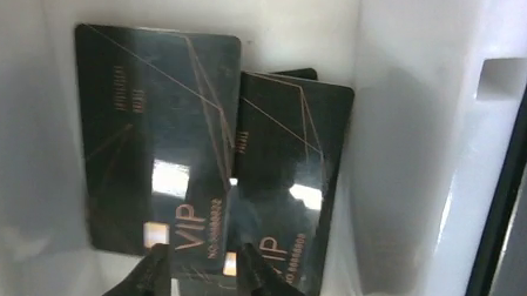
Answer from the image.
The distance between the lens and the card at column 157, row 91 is 0.149 meters.
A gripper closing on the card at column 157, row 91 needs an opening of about 0.053 meters.
